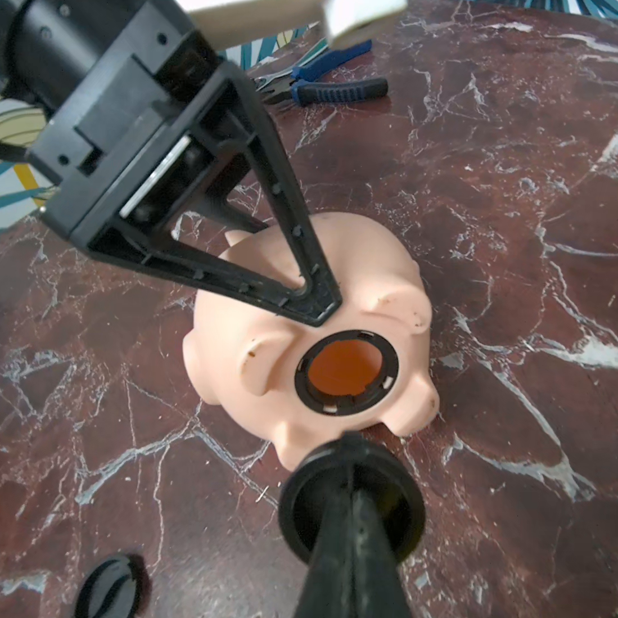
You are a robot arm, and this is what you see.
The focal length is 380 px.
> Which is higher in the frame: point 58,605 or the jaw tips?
the jaw tips
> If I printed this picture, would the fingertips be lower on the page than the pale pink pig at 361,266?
yes
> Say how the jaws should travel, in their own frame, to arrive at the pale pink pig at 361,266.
right 0.1 in, up 1.2 in and forward 3.0 in
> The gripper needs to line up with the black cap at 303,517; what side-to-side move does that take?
left 0.5 in
